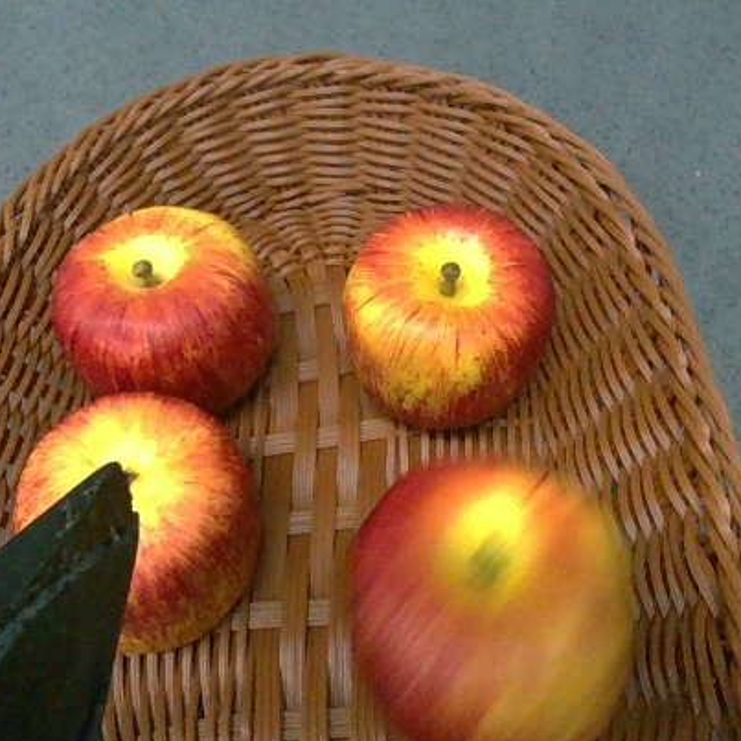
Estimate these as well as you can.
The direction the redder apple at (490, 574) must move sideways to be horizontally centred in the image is left.
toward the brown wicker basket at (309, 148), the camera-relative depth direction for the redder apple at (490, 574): farther
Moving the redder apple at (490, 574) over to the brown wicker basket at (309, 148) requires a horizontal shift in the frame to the left.
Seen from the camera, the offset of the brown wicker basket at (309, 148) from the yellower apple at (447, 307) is 1.9 in to the left, 2.8 in up and 3.9 in forward.
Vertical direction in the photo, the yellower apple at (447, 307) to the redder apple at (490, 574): down.
